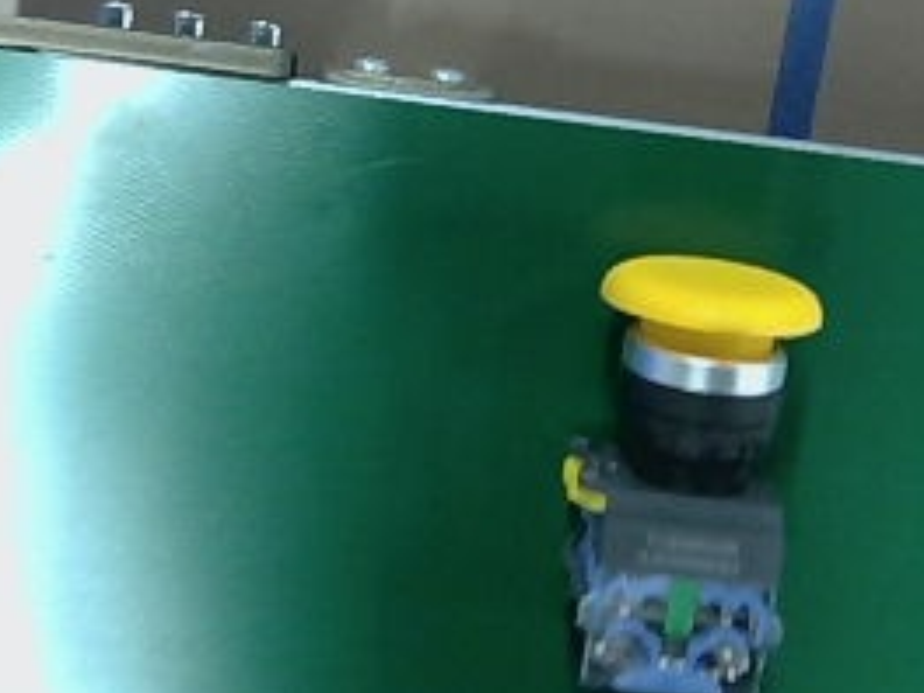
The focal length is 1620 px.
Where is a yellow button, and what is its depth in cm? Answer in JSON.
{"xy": [698, 306], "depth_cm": 29.8}
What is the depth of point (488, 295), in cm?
31.2
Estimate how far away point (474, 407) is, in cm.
31.6
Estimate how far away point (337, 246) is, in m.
0.311
